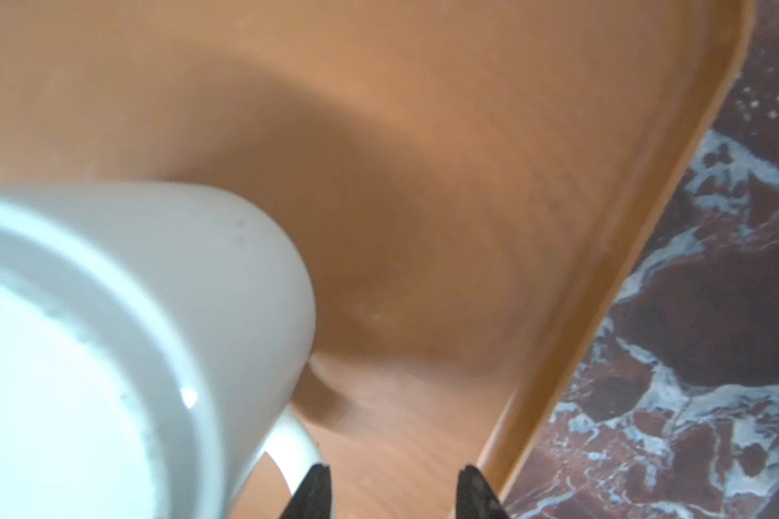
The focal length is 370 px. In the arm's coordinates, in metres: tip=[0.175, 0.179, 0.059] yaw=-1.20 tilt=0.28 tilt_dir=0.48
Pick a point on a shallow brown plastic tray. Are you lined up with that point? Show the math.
Shallow brown plastic tray: at (452, 100)
Where the gripper would land: (388, 383)
Error right in the image: about 0.021 m
Error up in the image: about 0.096 m
Image right, in the arm's axes = (cos(yaw), sin(yaw)) = (cos(-1.20), sin(-1.20)) = (0.362, -0.932)
Image up, in the arm's axes = (-sin(yaw), cos(yaw)) = (0.932, 0.362)
Move = error right * image right + error up * image up = 0.021 * (0.362, -0.932) + 0.096 * (0.932, 0.362) = (0.097, 0.015) m
New position = tip + move = (0.175, 0.179) + (0.097, 0.015) = (0.272, 0.194) m
Length of the move = sqrt(0.097^2 + 0.015^2) = 0.098 m
Lined up (within 0.02 m)? 0.098 >= 0.02, so no
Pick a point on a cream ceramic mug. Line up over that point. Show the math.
Cream ceramic mug: at (95, 320)
Where the gripper would land: (388, 383)
Error right in the image: about -0.043 m
Error up in the image: about 0.050 m
Image right, in the arm's axes = (cos(yaw), sin(yaw)) = (cos(-1.20), sin(-1.20)) = (0.362, -0.932)
Image up, in the arm's axes = (-sin(yaw), cos(yaw)) = (0.932, 0.362)
Move = error right * image right + error up * image up = -0.043 * (0.362, -0.932) + 0.050 * (0.932, 0.362) = (0.031, 0.058) m
New position = tip + move = (0.175, 0.179) + (0.031, 0.058) = (0.206, 0.237) m
Length of the move = sqrt(0.031^2 + 0.058^2) = 0.066 m
Lined up before moving (within 0.02 m)? 0.066 >= 0.02, so no
